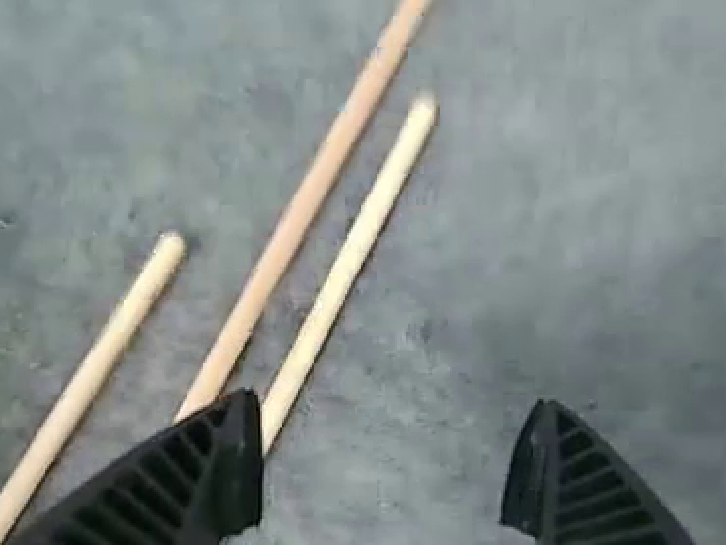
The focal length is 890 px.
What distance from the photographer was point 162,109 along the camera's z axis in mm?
217

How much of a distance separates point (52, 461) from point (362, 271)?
84mm

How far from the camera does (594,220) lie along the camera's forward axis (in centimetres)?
20.7

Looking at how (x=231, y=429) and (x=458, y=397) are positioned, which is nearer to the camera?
(x=231, y=429)

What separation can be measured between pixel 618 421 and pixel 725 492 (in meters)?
0.026

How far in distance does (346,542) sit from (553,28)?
12.8 centimetres

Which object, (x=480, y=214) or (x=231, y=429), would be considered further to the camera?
(x=480, y=214)

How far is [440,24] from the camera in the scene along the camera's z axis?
218 mm

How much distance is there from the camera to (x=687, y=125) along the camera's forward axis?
0.211m

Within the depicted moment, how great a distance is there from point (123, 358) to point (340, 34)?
0.307ft

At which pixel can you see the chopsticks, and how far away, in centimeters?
[318, 182], 20.9 centimeters

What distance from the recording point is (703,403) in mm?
200

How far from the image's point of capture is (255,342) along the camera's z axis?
0.667ft

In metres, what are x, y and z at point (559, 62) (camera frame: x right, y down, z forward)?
(0.046, -0.050, 0.215)

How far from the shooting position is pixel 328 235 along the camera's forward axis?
0.207 metres

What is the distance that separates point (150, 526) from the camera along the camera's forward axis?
10.0cm

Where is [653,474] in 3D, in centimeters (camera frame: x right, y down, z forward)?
(6.2, 4.3, 19.8)
